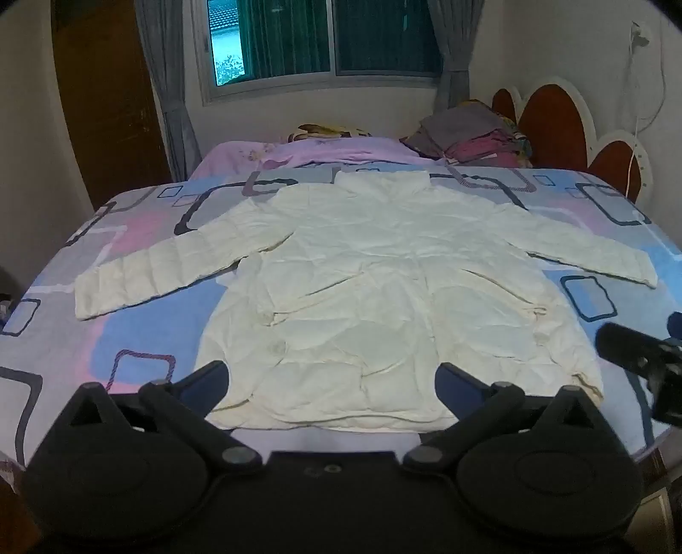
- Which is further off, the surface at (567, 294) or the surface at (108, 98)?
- The surface at (108, 98).
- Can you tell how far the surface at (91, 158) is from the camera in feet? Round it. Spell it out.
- Six feet.
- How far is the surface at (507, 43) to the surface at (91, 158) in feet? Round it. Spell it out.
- Ten feet.
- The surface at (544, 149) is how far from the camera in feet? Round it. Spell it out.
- Four feet.
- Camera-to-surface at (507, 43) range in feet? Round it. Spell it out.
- Five feet.
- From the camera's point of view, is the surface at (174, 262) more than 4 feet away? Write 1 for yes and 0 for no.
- 0
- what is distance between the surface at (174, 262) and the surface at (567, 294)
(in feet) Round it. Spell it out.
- Two feet.
